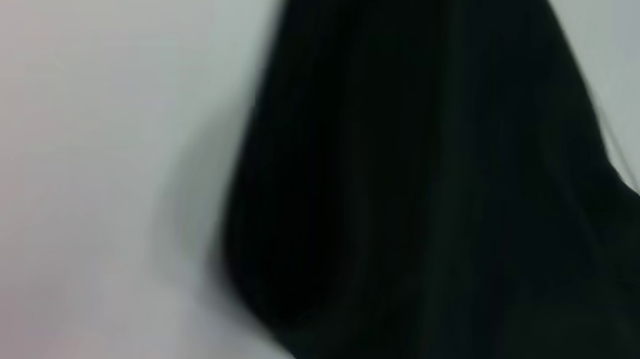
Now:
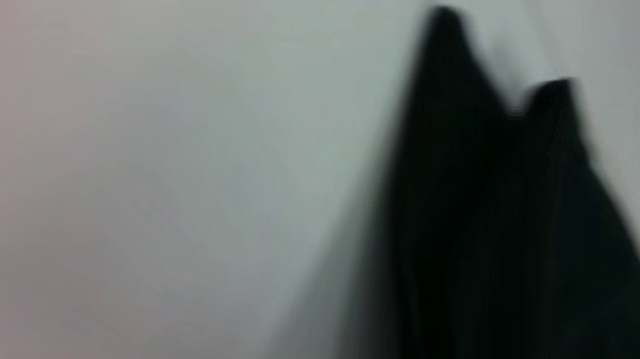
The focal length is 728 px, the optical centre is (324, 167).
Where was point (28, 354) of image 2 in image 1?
out of view
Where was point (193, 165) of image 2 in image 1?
out of view
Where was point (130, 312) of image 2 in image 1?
[30, 61]
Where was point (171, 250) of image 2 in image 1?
[68, 3]
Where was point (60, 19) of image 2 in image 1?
out of view
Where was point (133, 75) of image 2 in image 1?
out of view
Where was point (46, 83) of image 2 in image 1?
out of view
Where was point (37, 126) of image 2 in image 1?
out of view
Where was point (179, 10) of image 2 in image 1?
out of view
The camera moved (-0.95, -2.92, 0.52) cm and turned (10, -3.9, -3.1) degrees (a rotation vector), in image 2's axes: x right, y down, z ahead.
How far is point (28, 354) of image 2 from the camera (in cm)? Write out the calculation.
Match in image 1: out of view, so can't triangulate
Depth by eye ~ 13.9 cm
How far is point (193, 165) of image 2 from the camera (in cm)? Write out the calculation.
Match in image 1: out of view, so can't triangulate
Depth by eye ~ 17.4 cm
